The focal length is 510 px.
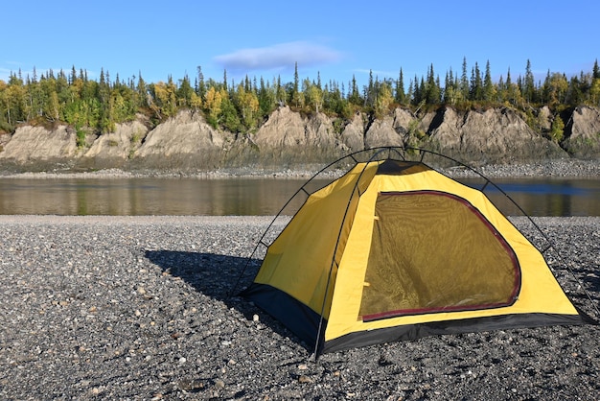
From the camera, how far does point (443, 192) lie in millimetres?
7887

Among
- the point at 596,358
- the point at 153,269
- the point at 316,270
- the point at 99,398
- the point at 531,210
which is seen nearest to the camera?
the point at 99,398

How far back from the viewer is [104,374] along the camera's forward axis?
6.18 meters

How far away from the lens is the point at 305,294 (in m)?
7.91

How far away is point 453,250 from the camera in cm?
828

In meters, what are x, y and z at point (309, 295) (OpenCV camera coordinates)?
(0.14, 1.45, 7.79)

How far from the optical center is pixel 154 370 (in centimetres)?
630

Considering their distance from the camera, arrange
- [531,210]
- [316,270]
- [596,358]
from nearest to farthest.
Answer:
[596,358], [316,270], [531,210]

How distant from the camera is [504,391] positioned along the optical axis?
5719 mm

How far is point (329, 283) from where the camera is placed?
7344 mm

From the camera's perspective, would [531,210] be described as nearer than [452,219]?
No

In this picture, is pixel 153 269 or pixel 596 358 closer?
pixel 596 358

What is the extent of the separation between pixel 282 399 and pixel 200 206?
97.7 feet

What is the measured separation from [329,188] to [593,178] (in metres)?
68.9

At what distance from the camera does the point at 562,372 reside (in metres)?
6.19

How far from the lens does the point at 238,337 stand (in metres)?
7.55

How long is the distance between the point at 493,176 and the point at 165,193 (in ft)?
164

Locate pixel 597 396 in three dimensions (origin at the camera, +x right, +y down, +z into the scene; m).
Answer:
(3.25, 2.14, 5.59)

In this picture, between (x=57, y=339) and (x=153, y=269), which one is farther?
(x=153, y=269)

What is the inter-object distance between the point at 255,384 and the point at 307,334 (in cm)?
152

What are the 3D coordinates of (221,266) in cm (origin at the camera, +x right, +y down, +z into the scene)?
(-195, 164, 1277)

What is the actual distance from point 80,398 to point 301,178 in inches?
2762

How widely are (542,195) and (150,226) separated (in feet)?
110
